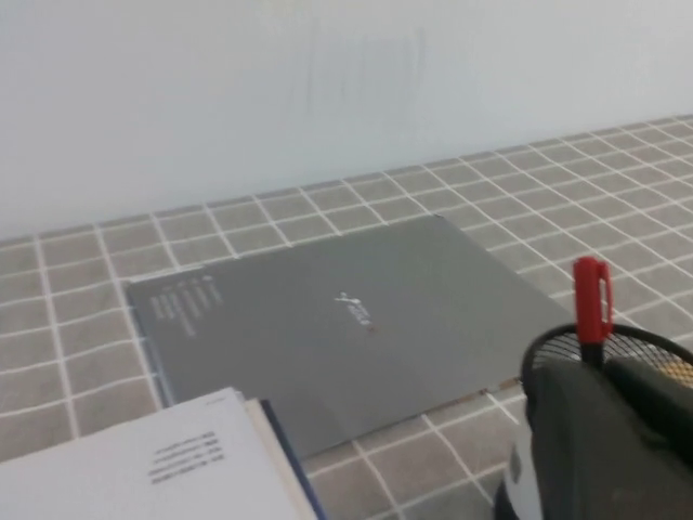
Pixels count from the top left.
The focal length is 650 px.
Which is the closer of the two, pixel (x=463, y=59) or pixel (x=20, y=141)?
pixel (x=20, y=141)
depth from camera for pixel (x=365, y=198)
0.645 m
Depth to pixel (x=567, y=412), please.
0.095 m
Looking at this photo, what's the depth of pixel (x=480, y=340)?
0.463 m
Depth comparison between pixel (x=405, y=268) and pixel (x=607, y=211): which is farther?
pixel (x=607, y=211)
